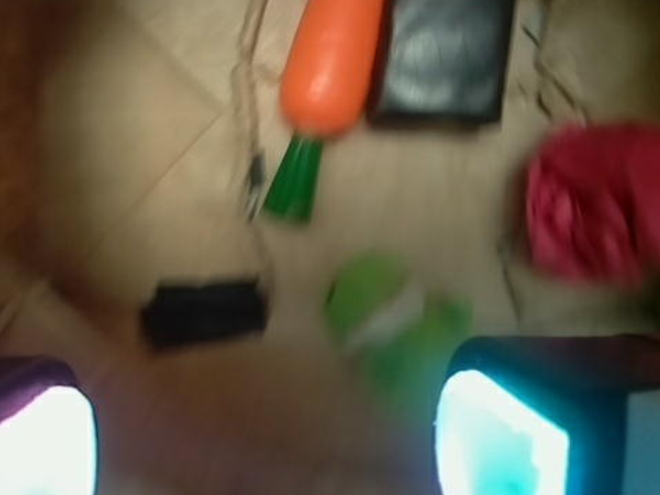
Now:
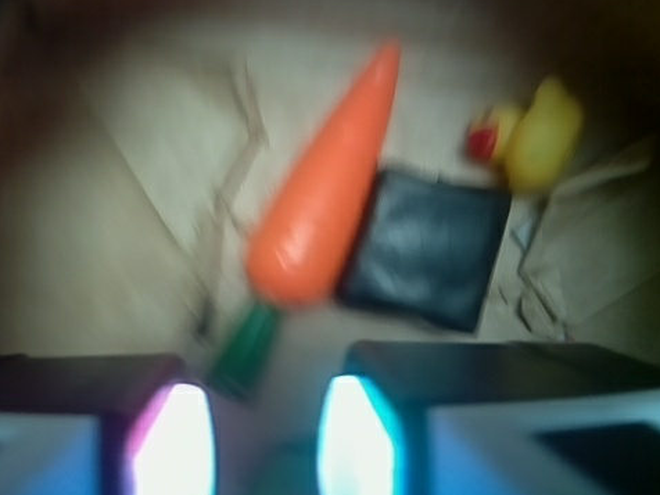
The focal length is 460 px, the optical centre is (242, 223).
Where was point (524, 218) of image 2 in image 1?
[533, 12]
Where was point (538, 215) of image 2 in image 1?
[546, 6]
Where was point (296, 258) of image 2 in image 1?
[325, 87]
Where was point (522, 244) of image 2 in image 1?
[534, 38]
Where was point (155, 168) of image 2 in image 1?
[180, 37]
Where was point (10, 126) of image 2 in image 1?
[39, 29]
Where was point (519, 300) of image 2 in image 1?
[538, 91]
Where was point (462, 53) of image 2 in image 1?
out of view
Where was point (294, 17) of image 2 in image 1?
out of view
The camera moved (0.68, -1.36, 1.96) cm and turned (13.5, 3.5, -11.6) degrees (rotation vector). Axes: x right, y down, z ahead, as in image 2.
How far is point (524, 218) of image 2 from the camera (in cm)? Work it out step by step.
Same point in image 1: (533, 12)
Lens distortion: too large to triangulate
Depth by eye ≈ 14.6 cm
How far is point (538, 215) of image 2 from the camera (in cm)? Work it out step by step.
Same point in image 1: (546, 6)
Lens distortion: too large to triangulate
Depth by eye ≈ 14.5 cm
